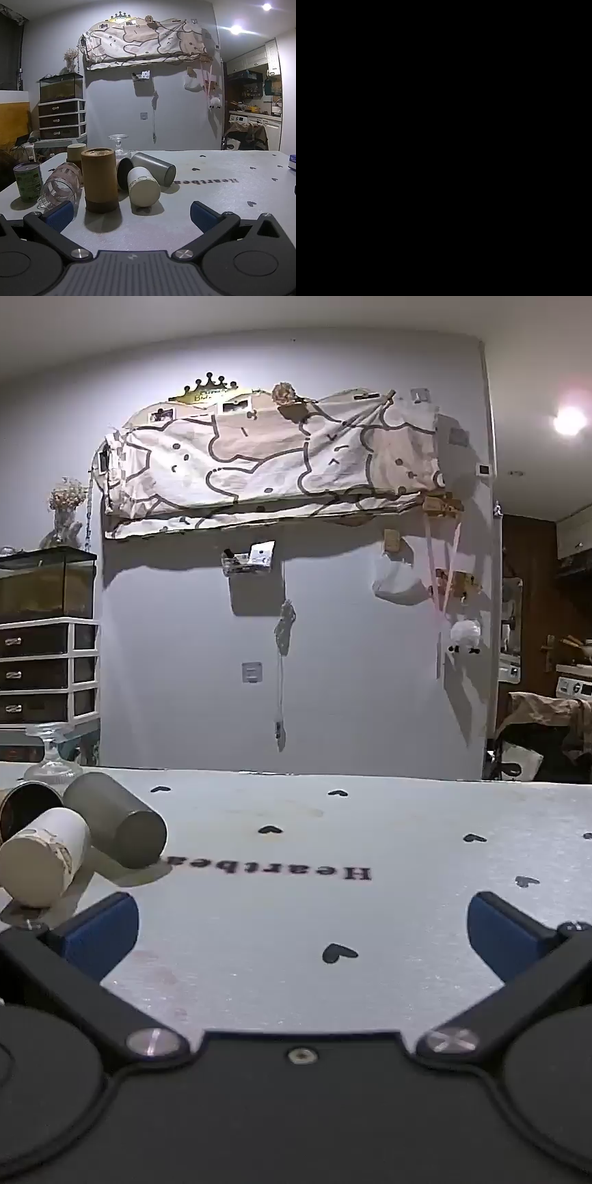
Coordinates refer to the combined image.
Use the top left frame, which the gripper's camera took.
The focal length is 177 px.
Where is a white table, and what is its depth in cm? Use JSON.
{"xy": [215, 201], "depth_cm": 36.5}
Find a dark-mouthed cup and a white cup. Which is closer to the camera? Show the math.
Dark-mouthed cup: at (124, 169), depth ≈ 46.2 cm
White cup: at (143, 186), depth ≈ 35.3 cm
Comparison: 35.3 < 46.2
Closer to the camera: white cup
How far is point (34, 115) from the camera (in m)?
1.41
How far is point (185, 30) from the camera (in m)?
1.08
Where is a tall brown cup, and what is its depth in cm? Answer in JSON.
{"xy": [100, 180], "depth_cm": 33.3}
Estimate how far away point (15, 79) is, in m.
1.23
